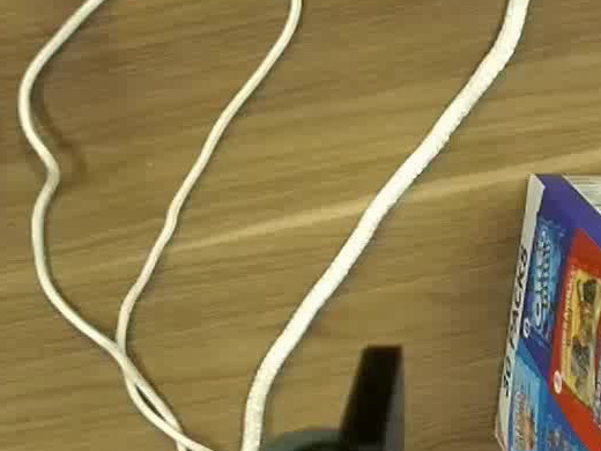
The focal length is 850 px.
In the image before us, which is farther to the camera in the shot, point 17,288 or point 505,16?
point 17,288

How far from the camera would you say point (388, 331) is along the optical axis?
2.217 ft

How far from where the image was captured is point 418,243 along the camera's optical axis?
648mm

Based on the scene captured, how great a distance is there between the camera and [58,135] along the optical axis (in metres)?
0.604

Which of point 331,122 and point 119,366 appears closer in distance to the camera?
point 331,122

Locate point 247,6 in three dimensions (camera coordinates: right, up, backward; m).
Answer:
(-0.032, 0.142, -0.577)

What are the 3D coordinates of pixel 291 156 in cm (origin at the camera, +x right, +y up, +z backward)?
(-0.5, 4.8, -61.6)

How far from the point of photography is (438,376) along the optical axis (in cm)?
69.5

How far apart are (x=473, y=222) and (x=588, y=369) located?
18.4 centimetres

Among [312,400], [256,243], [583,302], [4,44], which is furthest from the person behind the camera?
[312,400]

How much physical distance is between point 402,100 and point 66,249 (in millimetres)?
256

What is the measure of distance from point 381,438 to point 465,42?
503 mm

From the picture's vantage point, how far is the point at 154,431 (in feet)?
2.287

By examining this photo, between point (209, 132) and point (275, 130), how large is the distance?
44 mm

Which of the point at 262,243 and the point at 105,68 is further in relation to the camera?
the point at 262,243

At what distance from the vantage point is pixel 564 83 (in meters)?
0.606

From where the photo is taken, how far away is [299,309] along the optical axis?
2.171ft

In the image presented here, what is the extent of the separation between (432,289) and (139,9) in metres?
0.289

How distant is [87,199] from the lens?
62.2 cm

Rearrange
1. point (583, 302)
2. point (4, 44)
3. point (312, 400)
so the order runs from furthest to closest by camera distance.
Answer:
1. point (312, 400)
2. point (4, 44)
3. point (583, 302)

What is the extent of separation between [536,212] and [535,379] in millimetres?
123

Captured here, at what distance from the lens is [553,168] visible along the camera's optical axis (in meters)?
0.631

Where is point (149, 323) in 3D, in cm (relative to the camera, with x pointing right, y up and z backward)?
(-10.8, -7.3, -66.1)
